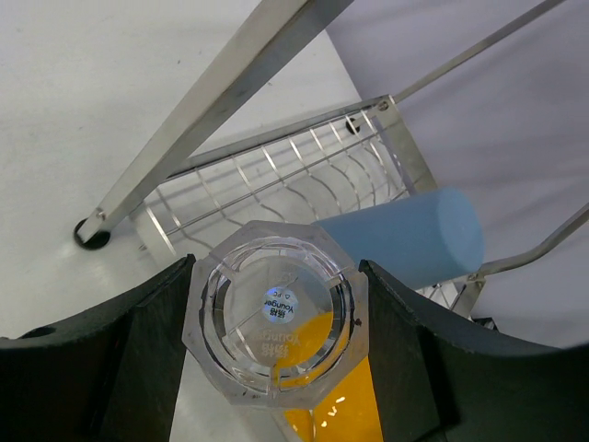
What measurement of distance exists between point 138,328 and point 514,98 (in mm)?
558

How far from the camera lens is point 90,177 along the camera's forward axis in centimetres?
27.3

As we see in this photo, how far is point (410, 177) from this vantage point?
51.7 centimetres

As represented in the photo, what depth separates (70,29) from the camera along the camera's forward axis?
0.298 m

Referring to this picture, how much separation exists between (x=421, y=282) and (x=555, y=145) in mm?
375

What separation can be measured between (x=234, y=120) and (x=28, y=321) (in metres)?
0.258

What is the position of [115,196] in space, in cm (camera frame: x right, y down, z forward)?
(-9.4, -1.4, 19.0)

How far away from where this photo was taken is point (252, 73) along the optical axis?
0.107 m

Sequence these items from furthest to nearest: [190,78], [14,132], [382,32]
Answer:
[382,32], [190,78], [14,132]

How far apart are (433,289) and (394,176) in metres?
0.179

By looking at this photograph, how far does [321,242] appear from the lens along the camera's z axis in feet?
0.436

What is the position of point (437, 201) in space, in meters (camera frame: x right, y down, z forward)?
(0.096, -0.015, 0.240)

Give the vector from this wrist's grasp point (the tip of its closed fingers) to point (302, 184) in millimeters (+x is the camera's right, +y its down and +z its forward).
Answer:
(16, -63, 270)

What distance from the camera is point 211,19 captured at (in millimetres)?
409

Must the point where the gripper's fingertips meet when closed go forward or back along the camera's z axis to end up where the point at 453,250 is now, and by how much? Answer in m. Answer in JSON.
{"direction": "forward", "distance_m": 0.078}

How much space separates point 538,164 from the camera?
49.5 centimetres

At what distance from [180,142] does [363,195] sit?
0.379 meters

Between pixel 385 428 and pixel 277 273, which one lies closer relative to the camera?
pixel 385 428

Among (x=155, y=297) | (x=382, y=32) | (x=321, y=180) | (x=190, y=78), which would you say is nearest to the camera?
(x=155, y=297)

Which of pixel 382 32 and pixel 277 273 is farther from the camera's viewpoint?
pixel 382 32

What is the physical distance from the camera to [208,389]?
282 millimetres

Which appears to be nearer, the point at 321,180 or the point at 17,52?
the point at 17,52

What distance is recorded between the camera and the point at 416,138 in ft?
1.921

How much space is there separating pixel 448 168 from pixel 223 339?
21.24 inches

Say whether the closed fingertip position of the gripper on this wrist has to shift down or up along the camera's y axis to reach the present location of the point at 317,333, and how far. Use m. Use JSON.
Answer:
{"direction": "down", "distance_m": 0.020}

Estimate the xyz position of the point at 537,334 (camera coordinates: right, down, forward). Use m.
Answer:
(0.402, 0.183, 0.585)

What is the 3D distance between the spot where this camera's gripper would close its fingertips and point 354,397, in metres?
0.171
